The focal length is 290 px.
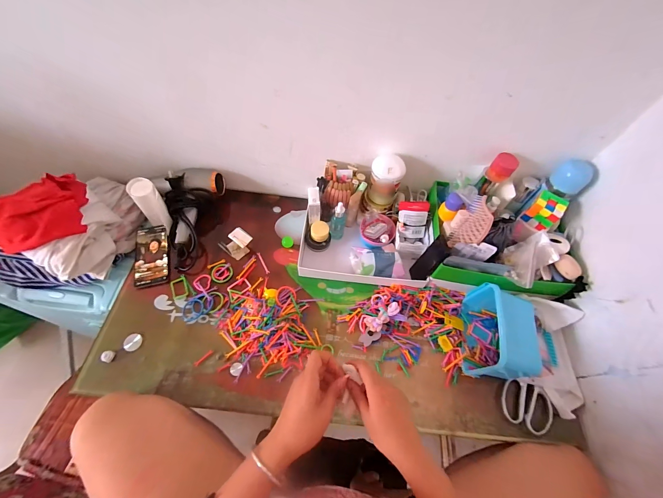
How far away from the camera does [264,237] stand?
74.0 cm

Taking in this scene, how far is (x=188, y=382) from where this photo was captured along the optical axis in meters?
0.562

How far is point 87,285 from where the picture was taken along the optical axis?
2.260ft

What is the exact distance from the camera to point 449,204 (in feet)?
2.077

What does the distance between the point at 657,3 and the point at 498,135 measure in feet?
0.874

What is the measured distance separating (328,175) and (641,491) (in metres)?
0.767

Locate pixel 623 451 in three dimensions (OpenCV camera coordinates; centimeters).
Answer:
(48.7, 33.7, 48.9)

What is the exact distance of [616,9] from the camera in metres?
0.493

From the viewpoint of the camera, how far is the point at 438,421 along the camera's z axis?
1.839 feet

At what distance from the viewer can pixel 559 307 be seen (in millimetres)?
613

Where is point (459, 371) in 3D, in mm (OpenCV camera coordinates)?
(263, 251, 605)

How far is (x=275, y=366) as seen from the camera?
587 mm

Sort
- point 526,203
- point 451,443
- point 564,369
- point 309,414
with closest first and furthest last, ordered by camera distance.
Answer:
point 309,414 → point 564,369 → point 526,203 → point 451,443

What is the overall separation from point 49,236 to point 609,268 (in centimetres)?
108.8

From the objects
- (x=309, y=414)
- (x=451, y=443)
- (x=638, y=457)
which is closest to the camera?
(x=309, y=414)

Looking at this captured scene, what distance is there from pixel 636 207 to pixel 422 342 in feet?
1.483

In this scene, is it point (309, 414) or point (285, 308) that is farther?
point (285, 308)

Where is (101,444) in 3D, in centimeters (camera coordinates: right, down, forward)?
(-33.3, 28.4, 42.7)

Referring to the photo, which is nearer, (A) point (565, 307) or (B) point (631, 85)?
(B) point (631, 85)

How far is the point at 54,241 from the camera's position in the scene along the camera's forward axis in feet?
1.946

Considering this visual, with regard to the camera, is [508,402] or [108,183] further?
[108,183]

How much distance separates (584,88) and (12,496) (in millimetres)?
1488

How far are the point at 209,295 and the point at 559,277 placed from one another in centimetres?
73.6
